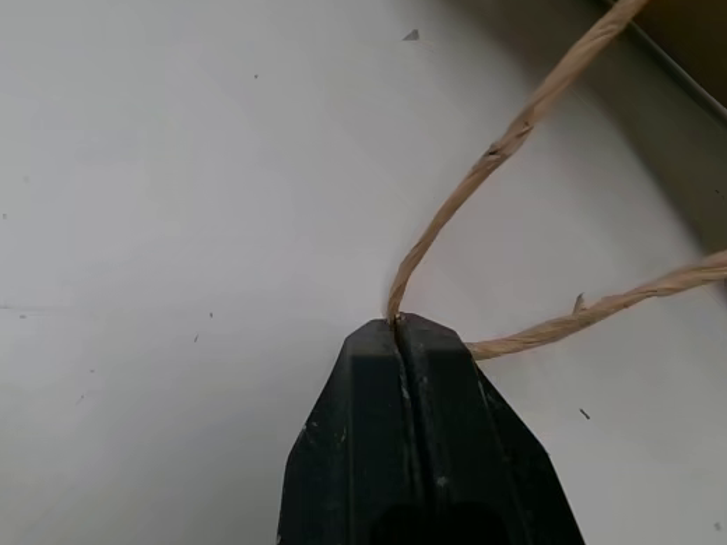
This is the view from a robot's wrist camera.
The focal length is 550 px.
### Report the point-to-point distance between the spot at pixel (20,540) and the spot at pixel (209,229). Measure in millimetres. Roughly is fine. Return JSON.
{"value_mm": 57}

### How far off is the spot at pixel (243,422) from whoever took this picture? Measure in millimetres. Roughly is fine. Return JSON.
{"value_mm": 90}

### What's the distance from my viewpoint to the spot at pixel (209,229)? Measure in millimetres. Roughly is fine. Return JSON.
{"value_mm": 100}

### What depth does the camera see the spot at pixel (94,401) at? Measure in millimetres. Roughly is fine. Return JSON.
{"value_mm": 85}

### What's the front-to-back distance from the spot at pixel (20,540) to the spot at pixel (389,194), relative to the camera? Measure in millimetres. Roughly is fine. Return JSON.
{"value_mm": 39}

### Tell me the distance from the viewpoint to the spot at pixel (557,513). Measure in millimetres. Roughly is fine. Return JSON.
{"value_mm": 60}

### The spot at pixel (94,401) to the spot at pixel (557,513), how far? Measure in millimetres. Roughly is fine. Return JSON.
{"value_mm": 69}

